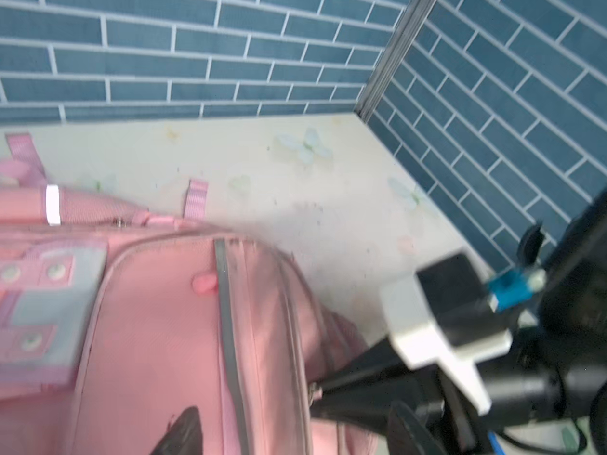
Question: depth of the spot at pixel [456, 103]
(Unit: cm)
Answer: It's about 68.6 cm away.

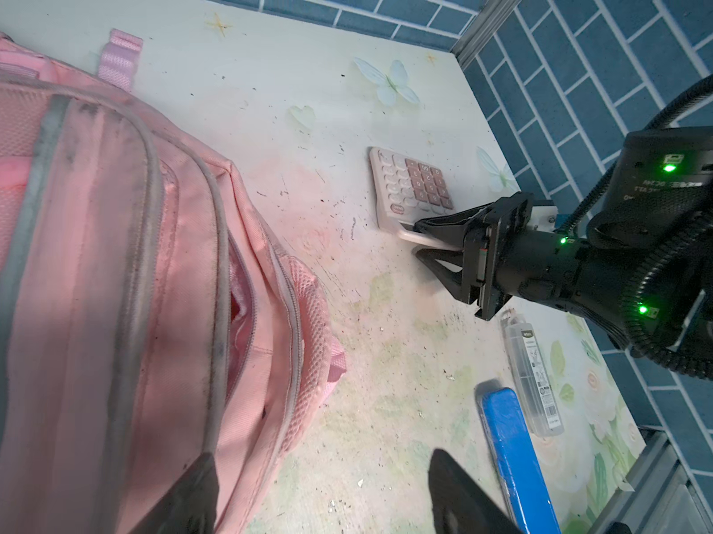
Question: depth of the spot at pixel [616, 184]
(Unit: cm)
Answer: It's about 21.8 cm away.

